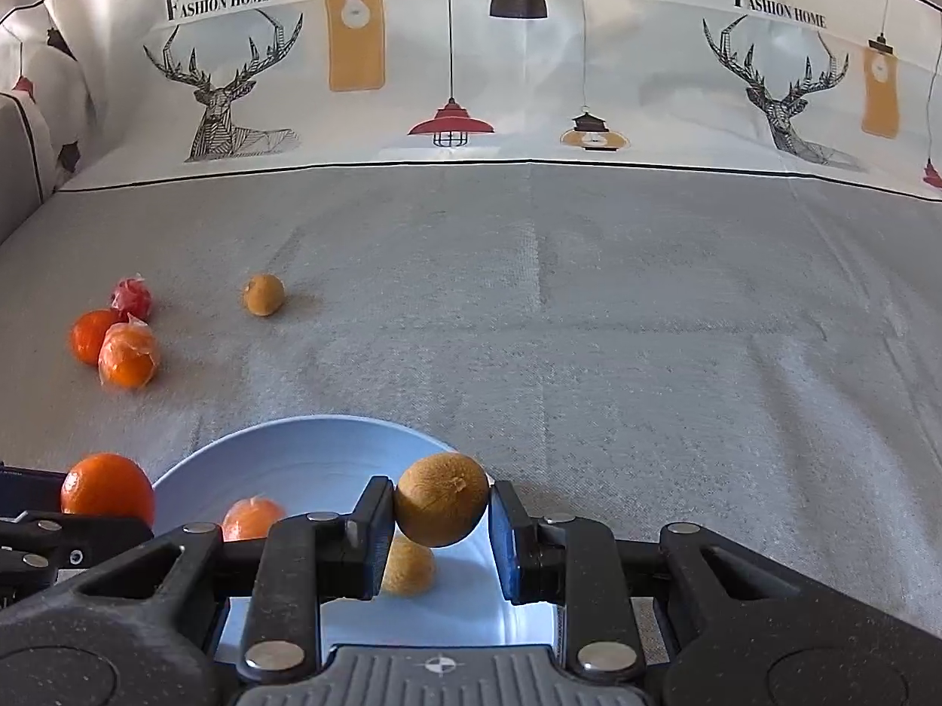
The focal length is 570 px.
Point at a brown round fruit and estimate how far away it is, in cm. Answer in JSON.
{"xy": [441, 495], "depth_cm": 13.6}
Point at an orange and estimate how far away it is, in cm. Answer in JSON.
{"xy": [106, 481], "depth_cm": 17.4}
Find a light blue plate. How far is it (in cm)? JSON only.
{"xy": [307, 461], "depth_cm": 26.7}
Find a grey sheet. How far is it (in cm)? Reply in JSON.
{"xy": [809, 369], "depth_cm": 30.4}
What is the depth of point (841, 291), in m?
0.349
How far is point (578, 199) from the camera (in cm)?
43.0
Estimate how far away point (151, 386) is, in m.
0.322
